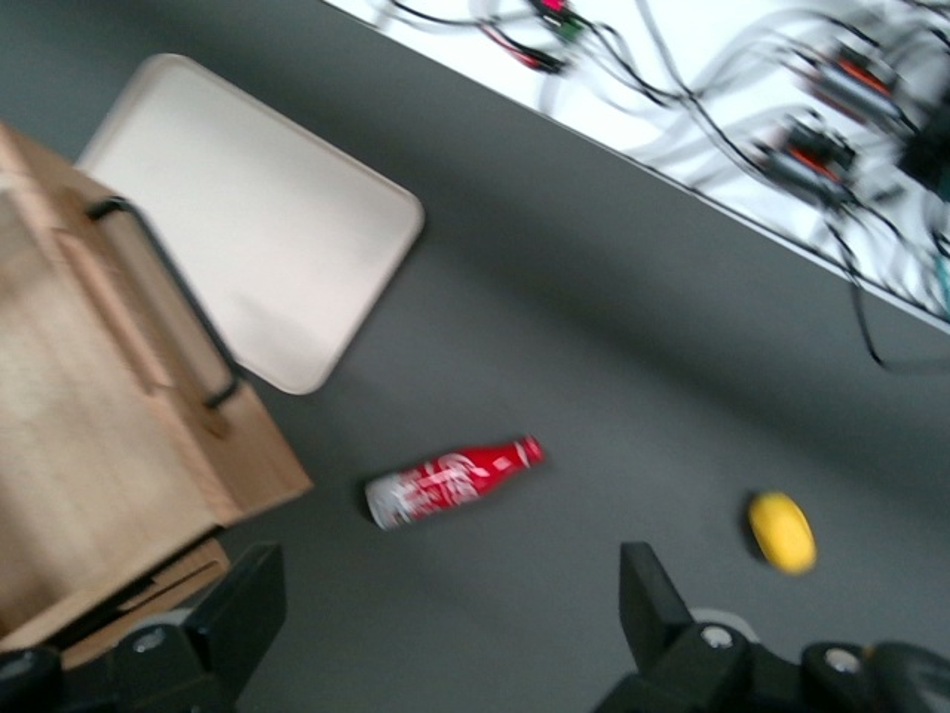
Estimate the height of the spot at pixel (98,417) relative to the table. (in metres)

It's 0.236 meters up.

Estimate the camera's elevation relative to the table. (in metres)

The camera is at 0.653 meters.

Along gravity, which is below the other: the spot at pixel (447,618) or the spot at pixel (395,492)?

It's the spot at pixel (447,618).

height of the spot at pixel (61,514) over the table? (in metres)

It's 0.232 meters up.

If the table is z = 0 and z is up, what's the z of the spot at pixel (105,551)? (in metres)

It's 0.242 meters up.

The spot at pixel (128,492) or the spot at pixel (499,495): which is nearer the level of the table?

The spot at pixel (499,495) is lower.

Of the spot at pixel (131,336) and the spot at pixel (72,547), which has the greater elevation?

It's the spot at pixel (131,336).

